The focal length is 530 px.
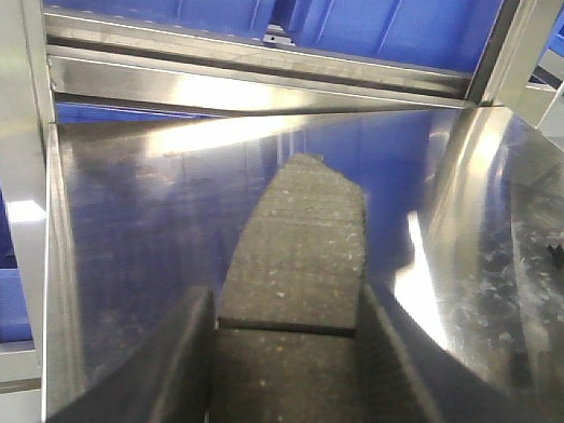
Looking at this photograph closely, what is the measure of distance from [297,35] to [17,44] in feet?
1.168

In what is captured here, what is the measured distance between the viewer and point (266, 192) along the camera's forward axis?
13.9 cm

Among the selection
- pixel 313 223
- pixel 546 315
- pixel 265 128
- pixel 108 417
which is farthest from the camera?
pixel 265 128

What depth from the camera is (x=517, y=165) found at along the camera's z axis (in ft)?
2.105

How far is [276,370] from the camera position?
0.103 m

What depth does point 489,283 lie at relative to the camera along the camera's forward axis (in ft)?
1.535

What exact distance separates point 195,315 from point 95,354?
11.43 inches

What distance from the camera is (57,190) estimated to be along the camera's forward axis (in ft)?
1.589

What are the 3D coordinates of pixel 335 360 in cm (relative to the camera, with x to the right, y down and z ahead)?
(1.0, 2.9, 10.5)

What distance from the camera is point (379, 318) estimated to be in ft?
0.309

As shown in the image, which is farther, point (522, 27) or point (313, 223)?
point (522, 27)

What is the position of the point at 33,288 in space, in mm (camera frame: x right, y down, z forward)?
(-319, 99, 697)

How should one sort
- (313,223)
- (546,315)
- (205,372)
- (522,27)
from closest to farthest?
(205,372) → (313,223) → (546,315) → (522,27)

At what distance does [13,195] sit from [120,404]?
1.975 ft

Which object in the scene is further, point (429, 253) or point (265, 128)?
point (265, 128)

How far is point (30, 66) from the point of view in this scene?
0.522m

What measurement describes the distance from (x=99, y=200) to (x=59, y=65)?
0.535 ft

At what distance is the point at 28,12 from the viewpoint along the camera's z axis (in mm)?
493

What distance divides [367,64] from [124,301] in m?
0.471

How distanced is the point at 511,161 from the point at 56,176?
0.514 metres

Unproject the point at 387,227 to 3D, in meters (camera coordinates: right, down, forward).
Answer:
(0.101, 0.015, 0.510)

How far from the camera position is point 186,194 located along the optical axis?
1.648ft
